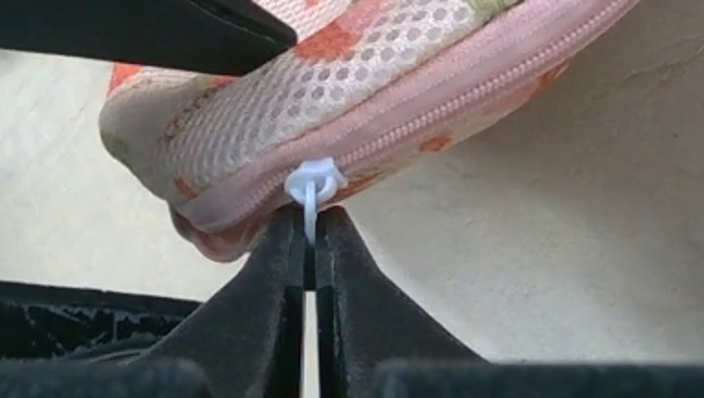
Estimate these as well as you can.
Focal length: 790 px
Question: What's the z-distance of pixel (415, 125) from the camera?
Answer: 12.7 centimeters

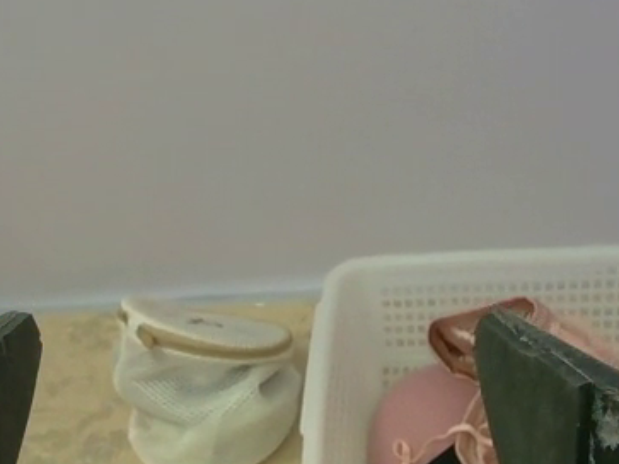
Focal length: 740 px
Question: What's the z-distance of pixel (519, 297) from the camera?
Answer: 68.3 centimeters

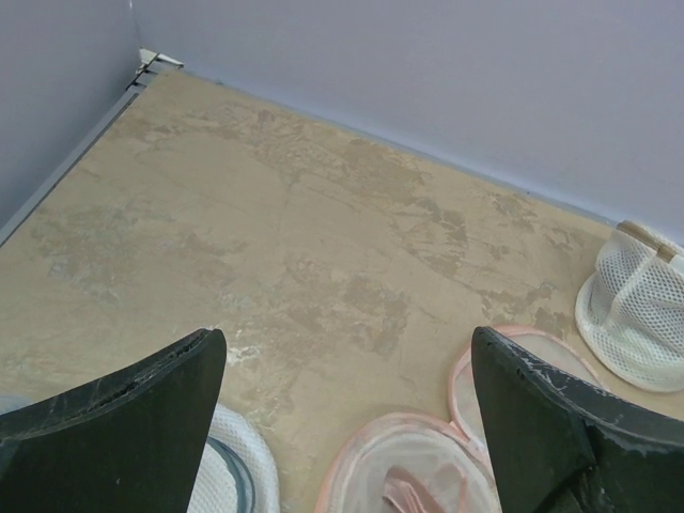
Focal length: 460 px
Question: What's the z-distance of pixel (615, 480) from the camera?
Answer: 6.1 centimeters

